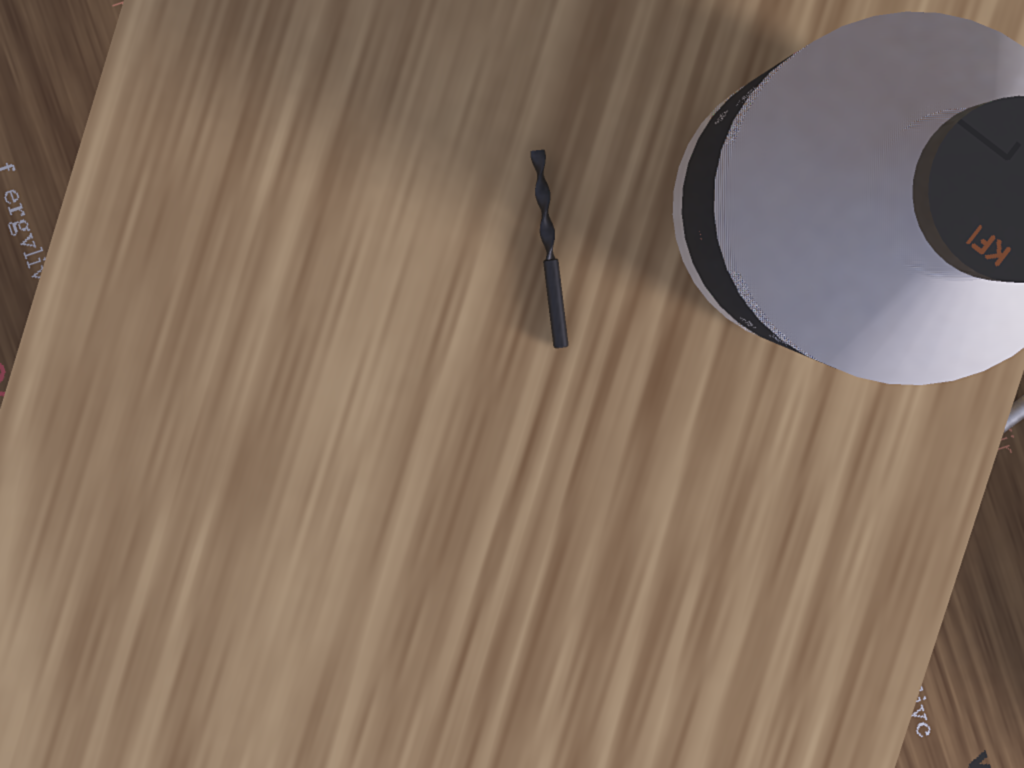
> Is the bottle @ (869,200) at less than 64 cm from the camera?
Yes.
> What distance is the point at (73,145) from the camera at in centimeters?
105.3
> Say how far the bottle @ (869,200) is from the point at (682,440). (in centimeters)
24.7
